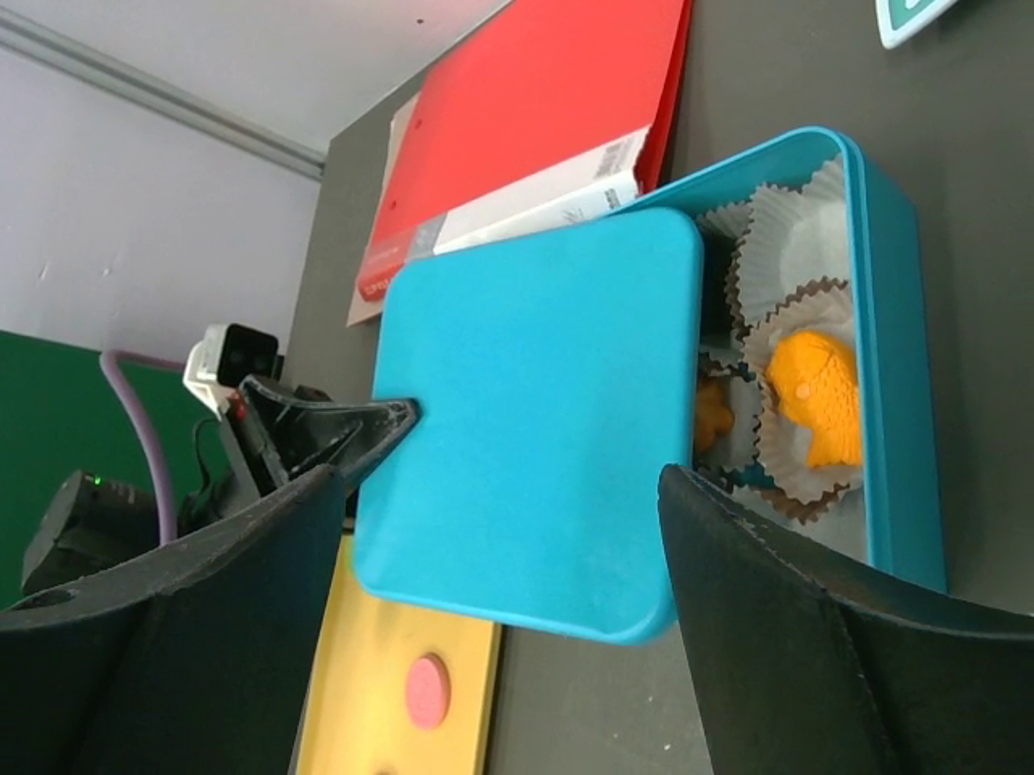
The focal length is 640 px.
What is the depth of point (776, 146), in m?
0.24
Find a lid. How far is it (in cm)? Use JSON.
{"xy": [532, 402], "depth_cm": 28.6}
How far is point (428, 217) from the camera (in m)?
0.52
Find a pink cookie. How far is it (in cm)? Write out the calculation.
Location: (425, 691)
Edge pixels: (428, 654), (428, 728)
Size in the image = 728 − 654 = 74 px
True size ≈ 4.5 cm
Distance = focal length × true size / size in the image = 640 × 4.5 / 74 = 38.9 cm
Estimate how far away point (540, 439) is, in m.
0.28
